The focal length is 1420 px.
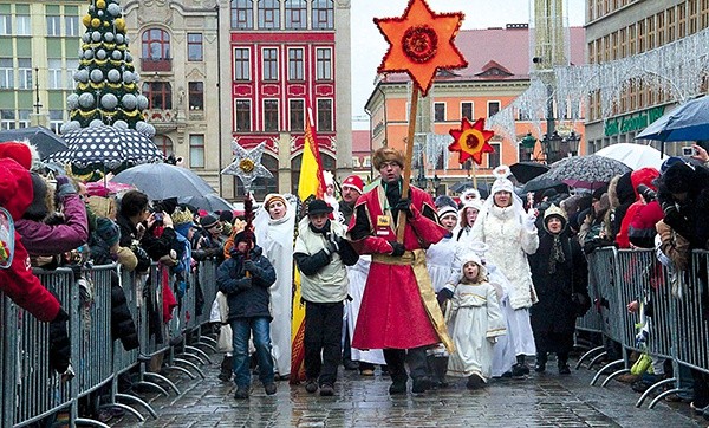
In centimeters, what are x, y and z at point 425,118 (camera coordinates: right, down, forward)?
(401, -533, 7975)

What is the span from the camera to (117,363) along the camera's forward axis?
1122 cm

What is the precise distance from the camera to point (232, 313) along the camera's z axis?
1279cm

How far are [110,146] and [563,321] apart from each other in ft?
20.9

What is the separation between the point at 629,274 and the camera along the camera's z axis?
1252 cm

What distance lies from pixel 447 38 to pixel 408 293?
7.53 ft

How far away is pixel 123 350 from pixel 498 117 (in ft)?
134

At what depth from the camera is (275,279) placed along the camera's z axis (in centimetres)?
1319

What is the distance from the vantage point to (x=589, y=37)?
70312 mm

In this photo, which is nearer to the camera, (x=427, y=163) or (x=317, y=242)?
(x=317, y=242)

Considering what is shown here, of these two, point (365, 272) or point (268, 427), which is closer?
point (268, 427)

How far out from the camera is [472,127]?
25.5 m

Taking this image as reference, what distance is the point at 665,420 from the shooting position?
1048 cm

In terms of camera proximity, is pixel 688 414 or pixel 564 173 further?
pixel 564 173

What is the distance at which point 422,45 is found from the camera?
12688mm

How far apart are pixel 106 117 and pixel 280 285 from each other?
38.9 feet

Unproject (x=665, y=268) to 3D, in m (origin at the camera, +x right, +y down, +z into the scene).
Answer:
(2.42, 0.43, 11.07)

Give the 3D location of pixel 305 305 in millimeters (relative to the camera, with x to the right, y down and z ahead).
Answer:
(-467, 872, 13555)

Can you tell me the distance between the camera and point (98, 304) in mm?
10508

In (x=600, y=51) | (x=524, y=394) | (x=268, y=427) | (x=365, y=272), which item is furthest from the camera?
(x=600, y=51)

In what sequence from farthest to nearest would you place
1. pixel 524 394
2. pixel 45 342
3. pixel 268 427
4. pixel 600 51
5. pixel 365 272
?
1. pixel 600 51
2. pixel 365 272
3. pixel 524 394
4. pixel 268 427
5. pixel 45 342

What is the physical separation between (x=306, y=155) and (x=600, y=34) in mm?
54648

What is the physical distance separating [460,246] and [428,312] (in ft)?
5.36
